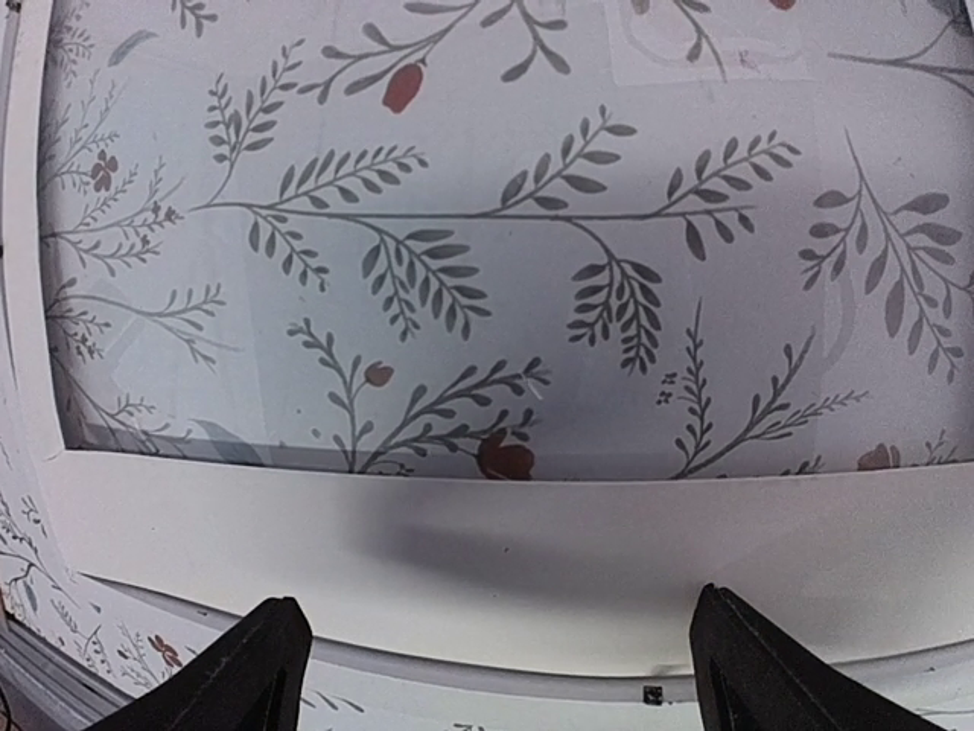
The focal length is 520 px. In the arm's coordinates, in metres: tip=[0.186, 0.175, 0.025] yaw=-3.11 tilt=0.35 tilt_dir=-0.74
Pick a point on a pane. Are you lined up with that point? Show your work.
Pane: at (630, 239)
Going straight down, the gripper lands at: (513, 584)
Error right in the image ≈ 0.022 m
Error up in the image ≈ 0.072 m
Image right, in the arm's axes = (cos(yaw), sin(yaw)) = (cos(-3.11), sin(-3.11)) = (-1.000, -0.032)
Image up, in the arm's axes = (-sin(yaw), cos(yaw)) = (0.032, -1.000)
Move = error right × image right + error up × image up = 0.022 × (-1.000, -0.032) + 0.072 × (0.032, -1.000) = (-0.020, -0.073) m
Goal = tip + move = (0.186, 0.175) + (-0.020, -0.073) = (0.166, 0.102) m
Length of the move = √((-0.020)² + (-0.073)²) = 0.076 m
Lined up (within 0.02 m)? 0.076 ≥ 0.02, so no
